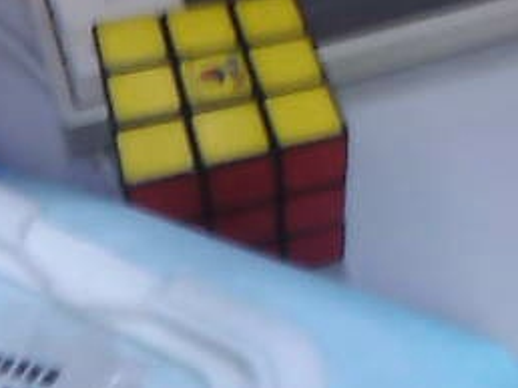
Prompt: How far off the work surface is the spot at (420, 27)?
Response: 21 mm

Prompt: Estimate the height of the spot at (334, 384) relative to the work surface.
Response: 54 mm

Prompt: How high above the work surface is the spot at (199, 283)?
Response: 62 mm

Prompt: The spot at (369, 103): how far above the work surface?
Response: 0 mm

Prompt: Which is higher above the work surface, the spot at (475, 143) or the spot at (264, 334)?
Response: The spot at (264, 334)

